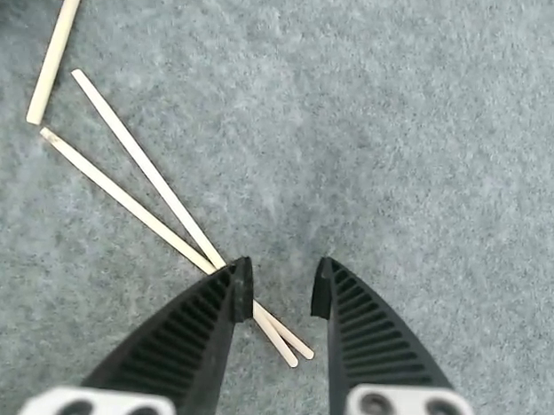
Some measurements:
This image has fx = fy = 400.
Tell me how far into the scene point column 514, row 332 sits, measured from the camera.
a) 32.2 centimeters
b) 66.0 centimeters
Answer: a
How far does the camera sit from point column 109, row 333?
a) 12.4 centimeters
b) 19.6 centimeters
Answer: b
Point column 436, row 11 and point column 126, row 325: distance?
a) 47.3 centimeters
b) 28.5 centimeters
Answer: b
